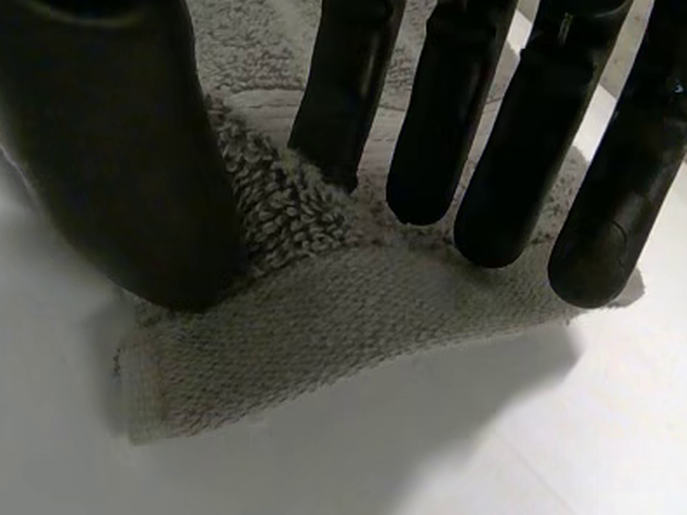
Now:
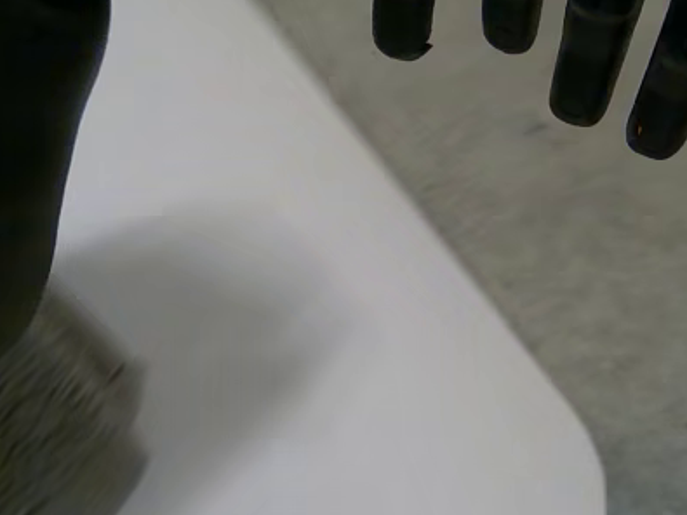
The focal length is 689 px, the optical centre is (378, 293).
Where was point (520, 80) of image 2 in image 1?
out of view
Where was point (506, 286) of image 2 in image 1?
out of view
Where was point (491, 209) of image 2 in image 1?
out of view
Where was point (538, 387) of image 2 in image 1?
out of view
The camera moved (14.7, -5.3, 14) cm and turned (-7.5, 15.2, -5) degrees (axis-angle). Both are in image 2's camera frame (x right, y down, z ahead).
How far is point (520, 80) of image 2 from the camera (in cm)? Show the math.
Same point in image 1: out of view, so can't triangulate
Depth by eye: about 47.1 cm
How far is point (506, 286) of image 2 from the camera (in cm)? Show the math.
Same point in image 1: out of view, so can't triangulate
Depth by eye: about 52.8 cm
